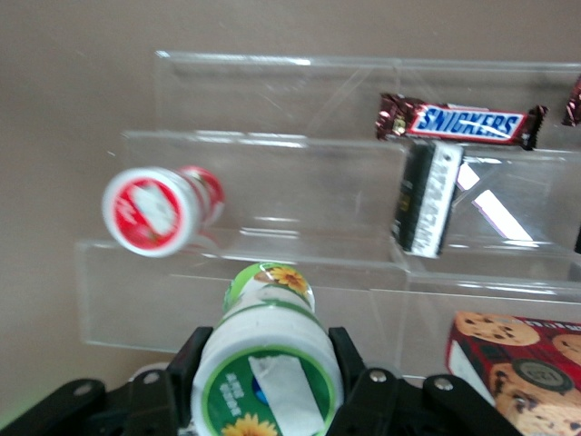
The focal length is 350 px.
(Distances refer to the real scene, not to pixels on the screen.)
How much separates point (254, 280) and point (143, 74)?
0.988 ft

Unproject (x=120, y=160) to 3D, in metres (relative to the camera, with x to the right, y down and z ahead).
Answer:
(-0.194, -0.065, 0.388)

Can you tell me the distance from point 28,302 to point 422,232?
1.540 ft

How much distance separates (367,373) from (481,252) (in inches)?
12.37

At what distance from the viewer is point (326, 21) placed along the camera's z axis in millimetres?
346

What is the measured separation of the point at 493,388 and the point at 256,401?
0.402ft

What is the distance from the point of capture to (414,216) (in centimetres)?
23.3

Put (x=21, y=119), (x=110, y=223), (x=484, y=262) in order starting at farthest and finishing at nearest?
(x=21, y=119) > (x=484, y=262) > (x=110, y=223)

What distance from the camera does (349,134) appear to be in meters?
0.363

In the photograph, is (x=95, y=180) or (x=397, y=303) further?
(x=95, y=180)

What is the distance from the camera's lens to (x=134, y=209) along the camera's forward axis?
21.5 cm

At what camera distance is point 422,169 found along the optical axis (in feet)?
0.752

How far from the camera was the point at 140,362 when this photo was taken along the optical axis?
0.432 metres

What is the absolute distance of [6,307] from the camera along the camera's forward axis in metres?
0.433

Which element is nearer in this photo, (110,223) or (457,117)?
(110,223)

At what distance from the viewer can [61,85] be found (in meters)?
0.378

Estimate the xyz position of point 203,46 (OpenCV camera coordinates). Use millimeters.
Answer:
(-94, -178, 359)

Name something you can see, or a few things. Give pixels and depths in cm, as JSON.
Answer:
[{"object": "green gum", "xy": [270, 364], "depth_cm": 11.7}]
